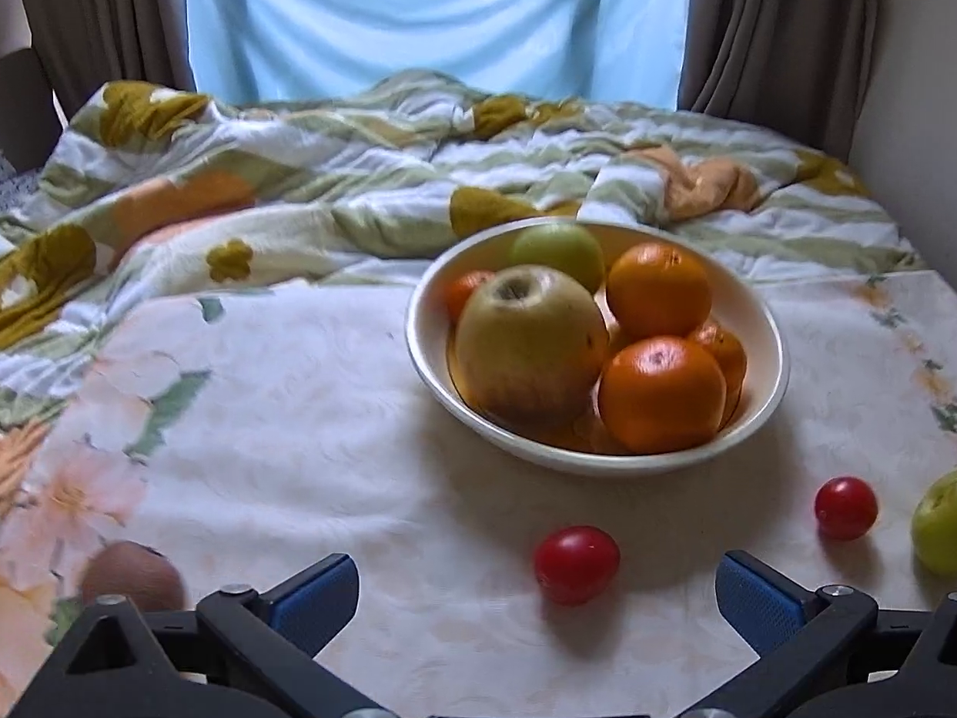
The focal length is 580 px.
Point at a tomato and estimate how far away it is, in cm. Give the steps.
Position in the image: (577, 565)
Opposite edges: (538, 583), (616, 544)
Apparent span = sqrt((616 - 538)^2 + (583 - 544)^2) = 87 px
Physical span: about 3.3 cm
Distance = focal length * physical span / apparent span = 580 * 3.3 / 87 = 22.0 cm
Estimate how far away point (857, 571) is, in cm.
22.9
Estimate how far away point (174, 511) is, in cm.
23.0
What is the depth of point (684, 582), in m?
0.225
